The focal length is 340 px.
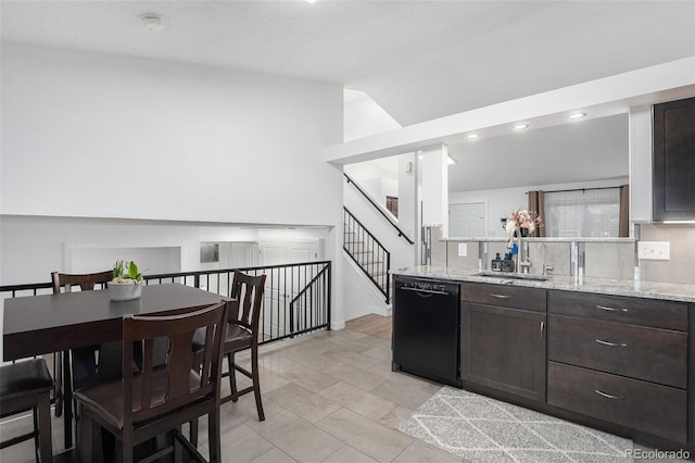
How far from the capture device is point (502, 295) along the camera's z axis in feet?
8.46

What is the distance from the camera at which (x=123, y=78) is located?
2932 millimetres

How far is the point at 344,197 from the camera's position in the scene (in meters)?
6.74

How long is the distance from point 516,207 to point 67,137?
7860mm

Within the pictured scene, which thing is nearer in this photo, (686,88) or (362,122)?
(686,88)

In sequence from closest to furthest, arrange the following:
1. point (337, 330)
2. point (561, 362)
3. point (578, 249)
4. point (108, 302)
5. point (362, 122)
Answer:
point (108, 302) → point (561, 362) → point (578, 249) → point (337, 330) → point (362, 122)

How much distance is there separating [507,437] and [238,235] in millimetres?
4984

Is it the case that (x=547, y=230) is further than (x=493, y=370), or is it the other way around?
(x=547, y=230)

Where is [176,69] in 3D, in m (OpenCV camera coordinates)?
(-1.61, -1.53, 3.20)

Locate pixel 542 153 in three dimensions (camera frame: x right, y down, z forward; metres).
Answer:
(3.61, -1.44, 6.28)

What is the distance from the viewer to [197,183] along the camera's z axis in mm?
3379

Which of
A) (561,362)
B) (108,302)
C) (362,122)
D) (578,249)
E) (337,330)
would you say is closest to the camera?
(108,302)

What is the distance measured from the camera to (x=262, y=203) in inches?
152

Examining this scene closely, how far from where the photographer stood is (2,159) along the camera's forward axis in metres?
2.49

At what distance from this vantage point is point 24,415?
2.33 metres

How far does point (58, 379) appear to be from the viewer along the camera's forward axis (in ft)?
7.42

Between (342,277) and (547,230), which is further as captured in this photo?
(547,230)

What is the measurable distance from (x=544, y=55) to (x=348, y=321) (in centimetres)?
404

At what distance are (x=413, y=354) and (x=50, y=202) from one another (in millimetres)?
3226

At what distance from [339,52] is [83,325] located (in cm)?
304

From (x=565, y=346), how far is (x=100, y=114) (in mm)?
3999

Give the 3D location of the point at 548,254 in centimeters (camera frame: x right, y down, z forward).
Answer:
(175, 20, 294)

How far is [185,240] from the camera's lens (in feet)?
16.3
